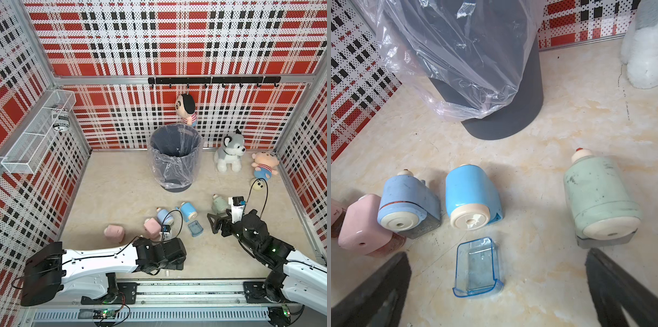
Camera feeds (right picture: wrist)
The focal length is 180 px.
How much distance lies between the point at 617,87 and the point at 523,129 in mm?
188

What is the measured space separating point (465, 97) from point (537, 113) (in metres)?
0.163

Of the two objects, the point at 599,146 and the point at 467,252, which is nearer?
the point at 467,252

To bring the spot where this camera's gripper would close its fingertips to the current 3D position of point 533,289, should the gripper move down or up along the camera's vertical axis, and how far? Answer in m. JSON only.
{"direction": "down", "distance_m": 0.090}

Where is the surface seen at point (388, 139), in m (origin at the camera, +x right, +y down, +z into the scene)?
(-0.315, -0.066, 0.542)

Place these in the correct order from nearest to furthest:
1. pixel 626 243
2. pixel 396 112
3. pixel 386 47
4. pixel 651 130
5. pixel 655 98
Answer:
1. pixel 626 243
2. pixel 386 47
3. pixel 651 130
4. pixel 655 98
5. pixel 396 112

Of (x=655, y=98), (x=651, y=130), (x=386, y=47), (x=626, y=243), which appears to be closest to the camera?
(x=626, y=243)

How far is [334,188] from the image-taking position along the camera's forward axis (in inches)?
19.49

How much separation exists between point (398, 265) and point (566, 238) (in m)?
0.207

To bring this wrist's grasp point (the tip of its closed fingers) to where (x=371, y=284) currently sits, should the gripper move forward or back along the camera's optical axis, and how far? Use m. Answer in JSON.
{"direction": "back", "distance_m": 0.024}

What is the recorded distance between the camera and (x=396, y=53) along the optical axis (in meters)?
0.234

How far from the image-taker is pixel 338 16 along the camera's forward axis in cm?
59.3

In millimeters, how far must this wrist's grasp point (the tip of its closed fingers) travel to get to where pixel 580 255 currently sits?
169

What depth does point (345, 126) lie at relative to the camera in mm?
644

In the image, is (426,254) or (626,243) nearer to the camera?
(626,243)

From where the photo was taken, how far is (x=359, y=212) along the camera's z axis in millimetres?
283

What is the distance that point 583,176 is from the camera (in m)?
0.180

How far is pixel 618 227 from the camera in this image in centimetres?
15.9

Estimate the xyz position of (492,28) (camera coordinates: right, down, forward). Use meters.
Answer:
(-0.003, -0.143, 0.207)

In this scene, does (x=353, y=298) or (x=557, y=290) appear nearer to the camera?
(x=353, y=298)

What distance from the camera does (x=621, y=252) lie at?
8.17 inches

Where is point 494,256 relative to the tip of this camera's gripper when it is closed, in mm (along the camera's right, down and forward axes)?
(-1, 67, 153)

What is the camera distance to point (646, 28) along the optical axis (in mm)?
282

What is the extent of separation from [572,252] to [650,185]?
0.129 m

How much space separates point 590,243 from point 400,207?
23.9cm

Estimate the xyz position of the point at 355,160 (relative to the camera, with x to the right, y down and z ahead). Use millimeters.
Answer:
(-410, -8, 542)

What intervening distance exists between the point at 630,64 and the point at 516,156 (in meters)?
0.253
